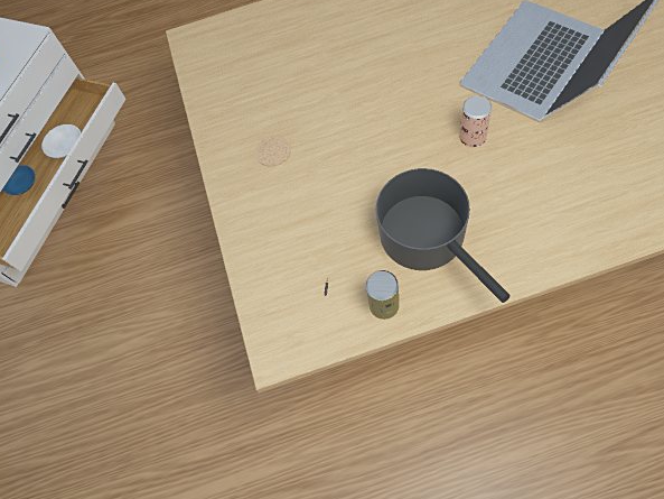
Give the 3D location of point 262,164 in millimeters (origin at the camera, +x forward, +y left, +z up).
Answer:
(1549, 176, 216)

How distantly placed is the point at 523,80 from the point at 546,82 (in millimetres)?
58

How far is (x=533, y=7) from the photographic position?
65.36 inches

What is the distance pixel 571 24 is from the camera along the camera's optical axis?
1.619 m

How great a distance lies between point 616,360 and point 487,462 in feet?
1.628

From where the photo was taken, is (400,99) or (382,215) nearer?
(382,215)

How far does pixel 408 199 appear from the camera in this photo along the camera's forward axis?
145.5 cm

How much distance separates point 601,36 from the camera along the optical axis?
5.132 feet

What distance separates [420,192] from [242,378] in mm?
892

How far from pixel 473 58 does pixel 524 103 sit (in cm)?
20.2

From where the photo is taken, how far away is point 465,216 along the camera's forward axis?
136.1 centimetres

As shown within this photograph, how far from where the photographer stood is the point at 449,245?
1.273 meters

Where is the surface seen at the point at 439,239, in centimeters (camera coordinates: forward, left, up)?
(140.0, -24.5, 2.3)

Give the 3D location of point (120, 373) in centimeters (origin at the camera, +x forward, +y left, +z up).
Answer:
(200.5, 68.7, -40.3)

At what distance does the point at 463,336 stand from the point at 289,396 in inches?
22.44

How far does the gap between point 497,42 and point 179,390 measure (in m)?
1.400

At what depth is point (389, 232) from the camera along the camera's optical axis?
1422 millimetres

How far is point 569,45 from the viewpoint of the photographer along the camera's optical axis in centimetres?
158.8

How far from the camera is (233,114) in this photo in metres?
1.632
